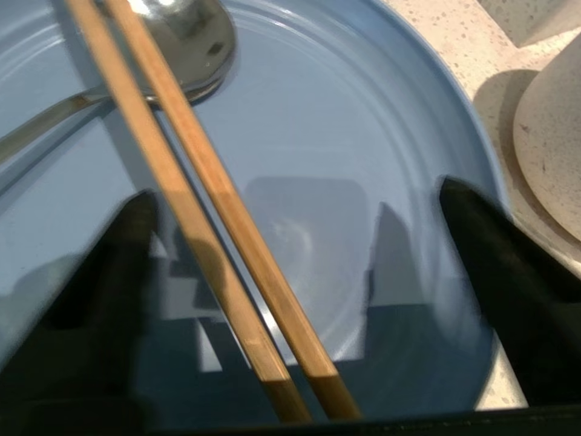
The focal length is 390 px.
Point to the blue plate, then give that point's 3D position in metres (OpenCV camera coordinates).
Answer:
[361, 122], at (0.029, -0.039, 0.163)

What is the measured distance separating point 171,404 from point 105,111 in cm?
10.4

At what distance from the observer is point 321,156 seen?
0.15 m

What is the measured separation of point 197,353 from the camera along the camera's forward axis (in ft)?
0.41

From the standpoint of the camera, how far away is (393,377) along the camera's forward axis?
0.408 feet

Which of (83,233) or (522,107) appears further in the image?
(522,107)

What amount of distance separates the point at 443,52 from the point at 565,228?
106 mm

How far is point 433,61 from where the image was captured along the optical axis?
0.16 meters

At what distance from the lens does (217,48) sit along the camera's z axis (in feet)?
0.48

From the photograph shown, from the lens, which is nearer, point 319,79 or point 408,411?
point 408,411

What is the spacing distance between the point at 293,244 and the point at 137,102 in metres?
0.07

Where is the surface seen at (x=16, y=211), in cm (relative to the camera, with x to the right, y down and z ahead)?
(-8.6, -0.2, 12.0)

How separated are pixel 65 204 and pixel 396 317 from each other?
4.58 inches

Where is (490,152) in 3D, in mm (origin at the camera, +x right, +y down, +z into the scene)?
(73, -24, 146)

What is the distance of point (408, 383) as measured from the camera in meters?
0.12

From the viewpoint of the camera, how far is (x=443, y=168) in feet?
0.51

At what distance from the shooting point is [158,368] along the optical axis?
122 millimetres
